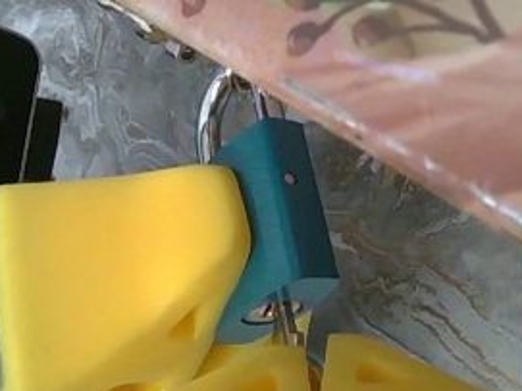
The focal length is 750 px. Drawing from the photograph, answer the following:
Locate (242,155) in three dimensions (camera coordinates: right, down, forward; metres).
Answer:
(-0.003, -0.006, 0.106)

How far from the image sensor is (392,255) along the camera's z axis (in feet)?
0.552

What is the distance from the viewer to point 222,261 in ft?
0.332

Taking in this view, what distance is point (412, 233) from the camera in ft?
0.536

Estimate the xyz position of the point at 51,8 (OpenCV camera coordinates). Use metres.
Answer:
(-0.097, -0.087, 0.347)

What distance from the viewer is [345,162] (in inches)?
7.15

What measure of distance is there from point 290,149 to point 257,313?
2.3 centimetres

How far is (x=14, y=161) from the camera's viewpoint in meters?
0.184

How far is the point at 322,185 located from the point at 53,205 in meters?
0.091

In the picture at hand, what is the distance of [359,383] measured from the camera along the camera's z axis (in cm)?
7.9

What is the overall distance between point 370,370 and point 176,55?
179 millimetres

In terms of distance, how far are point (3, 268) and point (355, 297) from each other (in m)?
0.091

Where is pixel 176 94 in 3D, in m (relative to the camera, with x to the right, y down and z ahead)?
(-0.028, -0.033, 0.248)

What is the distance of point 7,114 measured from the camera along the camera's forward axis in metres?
0.182

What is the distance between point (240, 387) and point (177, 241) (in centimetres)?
2.8

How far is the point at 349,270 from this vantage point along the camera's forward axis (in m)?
0.179

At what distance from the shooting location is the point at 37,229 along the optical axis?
108 millimetres
